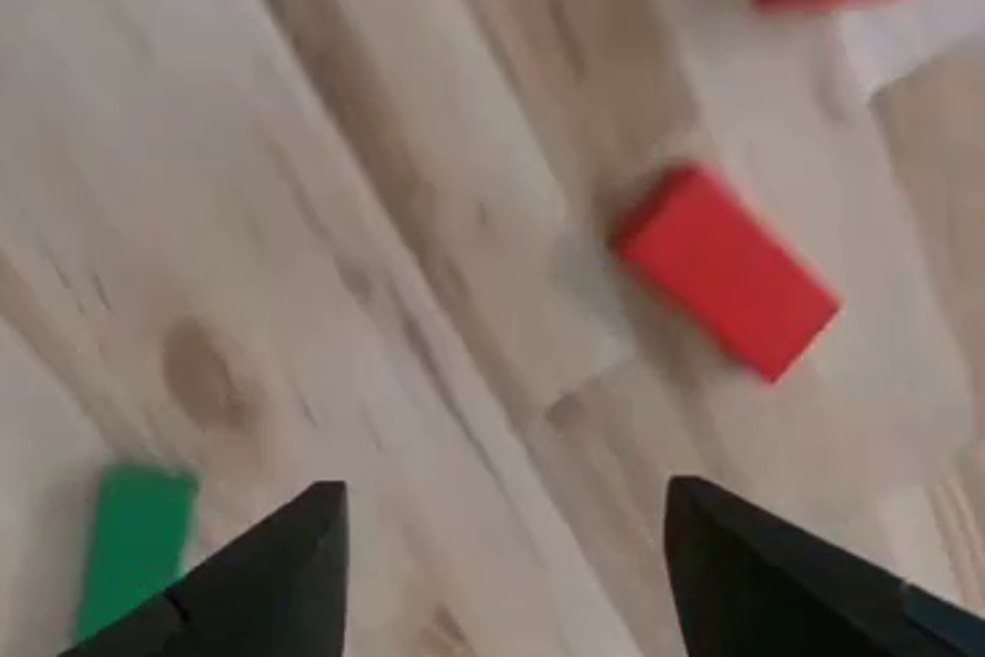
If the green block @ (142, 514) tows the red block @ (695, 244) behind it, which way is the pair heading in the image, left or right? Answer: Left.
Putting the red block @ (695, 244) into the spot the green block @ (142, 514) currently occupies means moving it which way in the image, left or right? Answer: Left.
